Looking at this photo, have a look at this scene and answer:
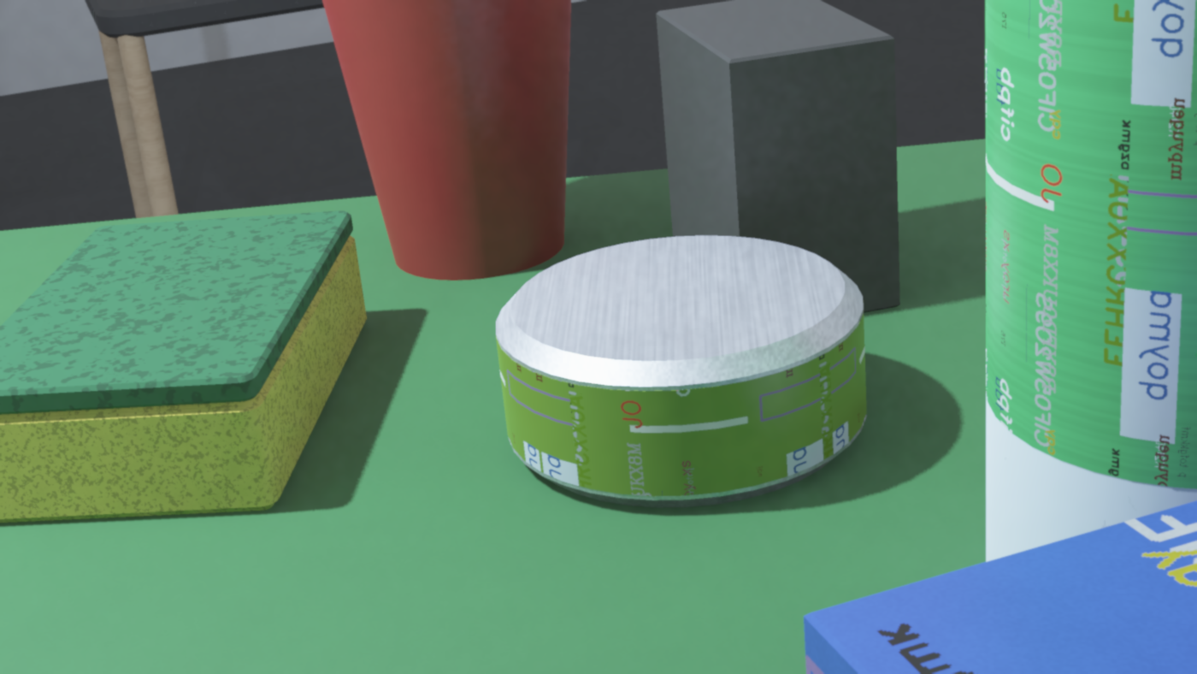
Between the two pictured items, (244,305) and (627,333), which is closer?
(627,333)

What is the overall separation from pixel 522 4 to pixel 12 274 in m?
0.199

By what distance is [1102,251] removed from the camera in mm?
276

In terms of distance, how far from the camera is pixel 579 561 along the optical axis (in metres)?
0.358

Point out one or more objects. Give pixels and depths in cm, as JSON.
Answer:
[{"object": "sponge", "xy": [175, 366], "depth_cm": 38.6}, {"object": "can", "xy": [683, 369], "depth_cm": 36.1}]

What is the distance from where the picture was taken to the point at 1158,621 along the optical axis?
23.1 cm

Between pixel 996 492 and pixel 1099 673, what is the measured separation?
0.100 m

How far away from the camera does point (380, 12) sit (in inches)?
18.86

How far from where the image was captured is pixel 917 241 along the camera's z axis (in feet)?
1.686

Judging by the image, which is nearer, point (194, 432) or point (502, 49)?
point (194, 432)

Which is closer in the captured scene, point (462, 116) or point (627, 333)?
point (627, 333)

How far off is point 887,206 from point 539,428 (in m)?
0.129

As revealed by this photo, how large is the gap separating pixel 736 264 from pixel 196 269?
0.141 m

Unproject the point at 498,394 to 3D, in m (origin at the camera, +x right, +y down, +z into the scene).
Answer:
(-0.026, 0.015, 0.439)

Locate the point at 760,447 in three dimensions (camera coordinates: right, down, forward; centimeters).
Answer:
(3.5, 2.4, 36.8)

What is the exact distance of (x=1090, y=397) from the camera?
0.287m

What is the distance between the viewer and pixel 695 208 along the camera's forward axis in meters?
0.486

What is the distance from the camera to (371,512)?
1.267 feet
